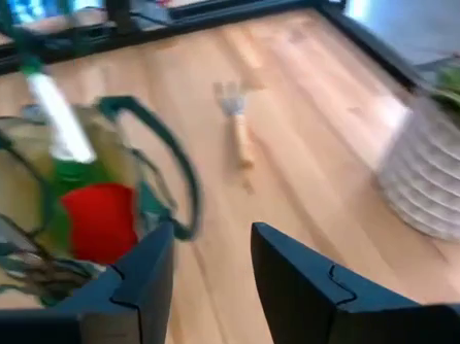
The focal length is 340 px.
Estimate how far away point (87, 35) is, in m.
0.612
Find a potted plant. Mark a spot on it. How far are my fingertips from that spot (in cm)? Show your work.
Where the fingertips would meet: pixel (219, 239), depth: about 10.9 cm
Potted plant: pixel (449, 169), depth: about 27.6 cm
Ahead = object depth - fingertip depth = 27.6 - 10.9 = 16.7 cm
Right of the fingertips: about 20.8 cm
Down from the fingertips: about -2.9 cm
Straight-line distance = sqrt(ahead^2 + right^2 + down^2) = sqrt(16.7^2 + 20.8^2 + (-2.9)^2) = 26.8 cm
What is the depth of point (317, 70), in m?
0.519
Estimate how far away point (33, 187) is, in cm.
28.8
